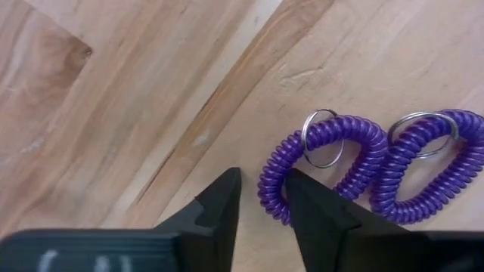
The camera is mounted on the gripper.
1. Going sideways, which direction moves the gripper toward the purple keychain near (379, 167): right or left?
right
2. is the purple coil near (345, 128) right of the gripper?
Yes.
